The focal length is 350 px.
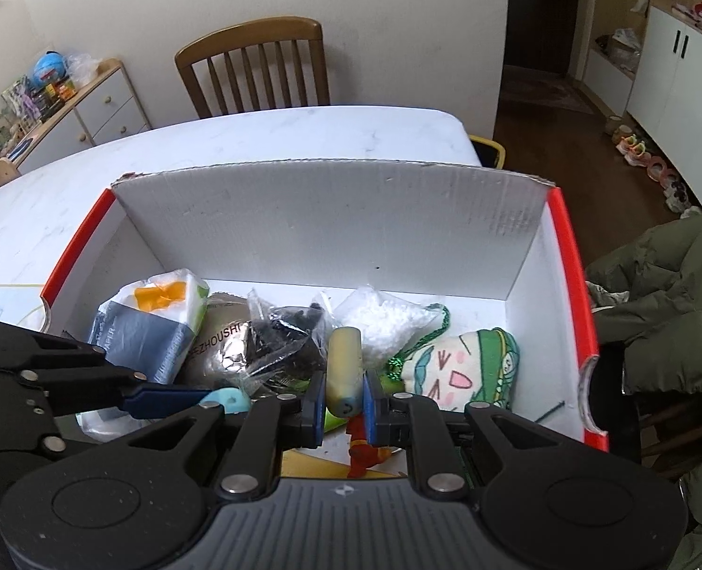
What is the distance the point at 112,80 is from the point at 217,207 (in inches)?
45.95

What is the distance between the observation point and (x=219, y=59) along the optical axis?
2.774ft

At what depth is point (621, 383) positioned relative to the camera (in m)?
0.443

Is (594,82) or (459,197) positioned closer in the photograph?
(459,197)

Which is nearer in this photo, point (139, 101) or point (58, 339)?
point (58, 339)

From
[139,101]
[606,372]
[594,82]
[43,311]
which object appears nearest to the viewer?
[43,311]

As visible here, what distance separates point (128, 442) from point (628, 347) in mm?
608

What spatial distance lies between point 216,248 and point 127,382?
0.123 metres

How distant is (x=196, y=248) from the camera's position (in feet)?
0.779

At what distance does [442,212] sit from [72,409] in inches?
8.06

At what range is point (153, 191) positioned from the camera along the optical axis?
0.642 feet

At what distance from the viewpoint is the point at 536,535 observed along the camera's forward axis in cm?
3.8

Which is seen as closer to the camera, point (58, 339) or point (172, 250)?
point (58, 339)

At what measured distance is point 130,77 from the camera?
92.1 centimetres

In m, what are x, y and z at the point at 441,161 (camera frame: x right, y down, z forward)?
(0.090, -0.124, 0.330)

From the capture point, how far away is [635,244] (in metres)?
0.406

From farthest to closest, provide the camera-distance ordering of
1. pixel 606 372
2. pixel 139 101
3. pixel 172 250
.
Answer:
pixel 139 101 → pixel 606 372 → pixel 172 250

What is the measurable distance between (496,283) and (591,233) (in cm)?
134.4

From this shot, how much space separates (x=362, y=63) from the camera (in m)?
0.941

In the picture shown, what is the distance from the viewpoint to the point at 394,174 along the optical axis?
16.9 cm

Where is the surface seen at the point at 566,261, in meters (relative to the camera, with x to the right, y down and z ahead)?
(0.092, -0.011, 0.130)

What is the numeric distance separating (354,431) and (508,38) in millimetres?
2783

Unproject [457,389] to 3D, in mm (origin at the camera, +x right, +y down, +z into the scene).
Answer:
(53, 51, 164)
